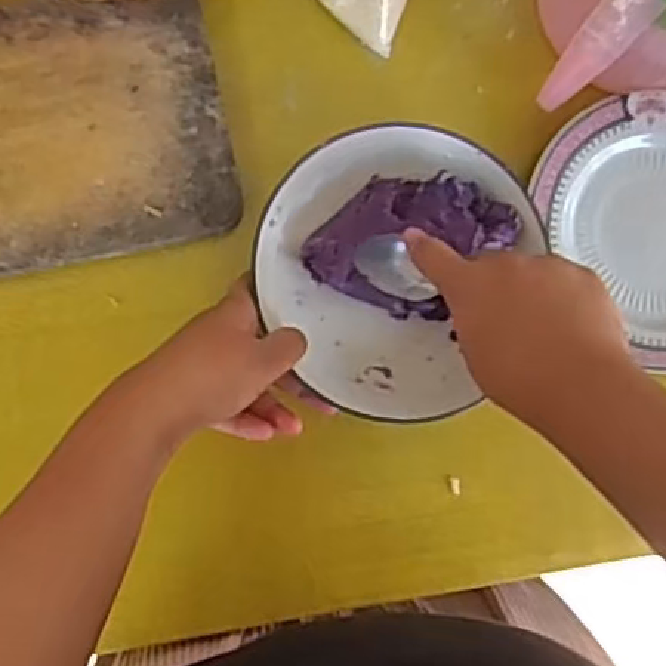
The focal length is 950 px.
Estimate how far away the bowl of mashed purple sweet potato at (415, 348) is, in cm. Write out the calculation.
Endpoints: (398, 123), (398, 424)
Actual span ≈ 18.3 cm
Span in pixels = 424 − 123 = 301 px
Depth = focal length × actual span ÷ span in pixels = 950 × 18.3 ÷ 301 = 57.8 cm
